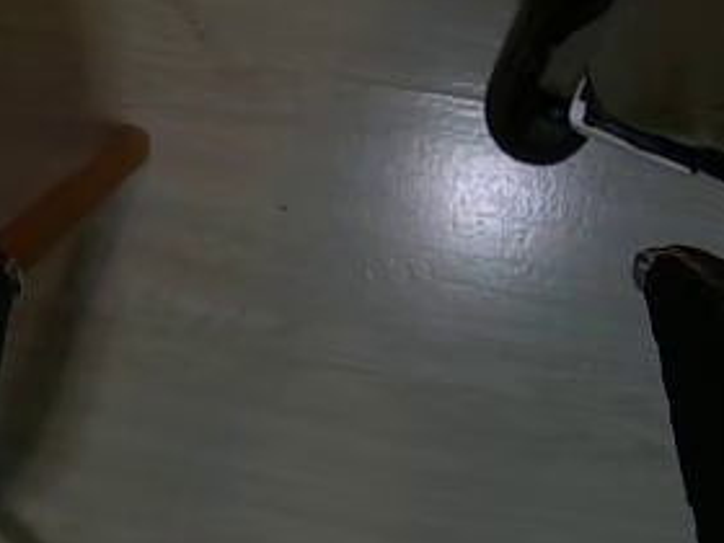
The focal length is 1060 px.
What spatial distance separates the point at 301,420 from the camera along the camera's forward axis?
72.9 cm

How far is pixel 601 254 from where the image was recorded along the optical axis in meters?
0.661

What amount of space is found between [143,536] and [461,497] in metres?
0.237

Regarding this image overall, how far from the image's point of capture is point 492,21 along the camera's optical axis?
620 mm

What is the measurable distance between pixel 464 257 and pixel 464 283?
0.017 meters

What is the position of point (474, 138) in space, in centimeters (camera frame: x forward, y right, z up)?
(64.7, 6.7, 8.1)

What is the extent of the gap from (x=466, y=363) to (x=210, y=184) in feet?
0.658

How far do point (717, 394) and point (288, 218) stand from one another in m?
0.587

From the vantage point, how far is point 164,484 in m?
0.765

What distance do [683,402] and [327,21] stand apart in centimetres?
55.1

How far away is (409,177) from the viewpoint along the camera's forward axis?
0.660 metres

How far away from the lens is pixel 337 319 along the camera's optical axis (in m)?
0.699

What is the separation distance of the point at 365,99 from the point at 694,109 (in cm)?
36.6

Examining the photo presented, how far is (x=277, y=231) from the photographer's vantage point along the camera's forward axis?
2.240 feet

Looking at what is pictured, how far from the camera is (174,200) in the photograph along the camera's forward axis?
26.93 inches

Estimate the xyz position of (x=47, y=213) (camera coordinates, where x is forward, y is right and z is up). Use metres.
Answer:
(0.592, -0.180, 0.033)

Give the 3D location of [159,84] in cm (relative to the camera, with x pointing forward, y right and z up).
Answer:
(65.8, -12.9, 11.9)

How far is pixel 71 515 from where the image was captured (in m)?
0.790
